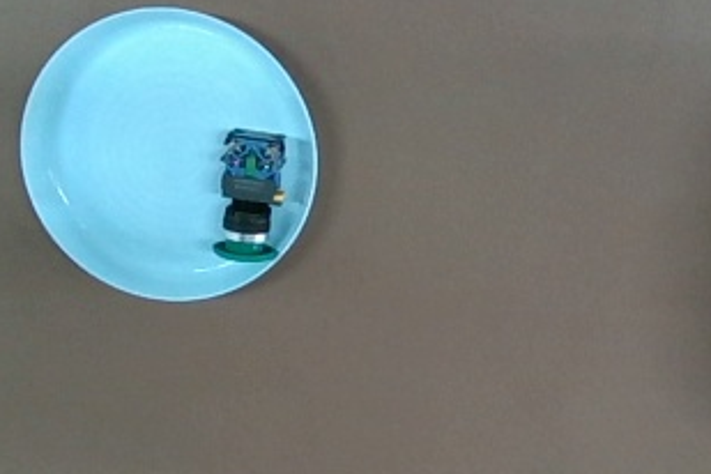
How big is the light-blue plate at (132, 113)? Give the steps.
Physical span ~ 18.4 cm
Opposite edges: (21, 154), (316, 154)
Span in pixels = 316 - 21 = 295 px
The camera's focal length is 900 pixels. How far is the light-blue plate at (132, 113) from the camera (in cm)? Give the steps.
Distance from the camera = focal length * physical span / span in pixels = 900 * 18.4 / 295 = 56.1 cm
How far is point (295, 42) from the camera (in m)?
0.548
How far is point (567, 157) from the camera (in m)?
0.558
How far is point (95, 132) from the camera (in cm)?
56.2
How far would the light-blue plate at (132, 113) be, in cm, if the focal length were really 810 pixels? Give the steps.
Distance from the camera = focal length * physical span / span in pixels = 810 * 18.4 / 295 = 50.5 cm
